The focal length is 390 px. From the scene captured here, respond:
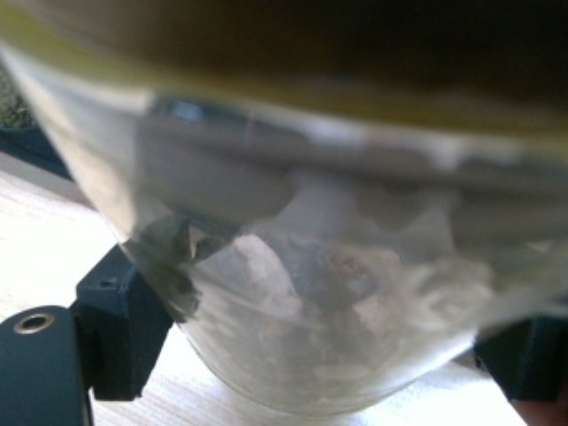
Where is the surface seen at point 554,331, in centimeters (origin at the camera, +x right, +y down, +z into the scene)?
(5.0, 2.2, 7.1)

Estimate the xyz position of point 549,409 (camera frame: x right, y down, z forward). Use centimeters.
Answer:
(5.1, 3.7, 7.4)

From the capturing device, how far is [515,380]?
0.074 meters

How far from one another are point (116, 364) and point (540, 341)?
0.258ft

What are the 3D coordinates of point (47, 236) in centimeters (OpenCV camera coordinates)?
(-12.4, 1.3, 19.9)

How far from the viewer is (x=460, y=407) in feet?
0.529

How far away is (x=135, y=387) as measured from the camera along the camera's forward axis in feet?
0.240

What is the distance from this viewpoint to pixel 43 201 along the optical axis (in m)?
0.211

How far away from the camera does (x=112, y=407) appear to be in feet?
0.517

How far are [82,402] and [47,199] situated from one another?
0.195 m

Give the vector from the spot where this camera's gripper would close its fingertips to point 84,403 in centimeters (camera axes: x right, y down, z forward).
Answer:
(-3.3, 1.9, -6.2)

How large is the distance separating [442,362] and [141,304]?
0.143m

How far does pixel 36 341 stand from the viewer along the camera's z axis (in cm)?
5.9

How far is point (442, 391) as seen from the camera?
164 mm

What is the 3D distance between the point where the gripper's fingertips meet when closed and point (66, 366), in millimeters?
71

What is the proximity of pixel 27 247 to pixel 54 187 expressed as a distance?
39 millimetres

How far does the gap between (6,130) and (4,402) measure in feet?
0.741

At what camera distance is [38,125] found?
221 millimetres

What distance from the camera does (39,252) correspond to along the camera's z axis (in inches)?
7.64
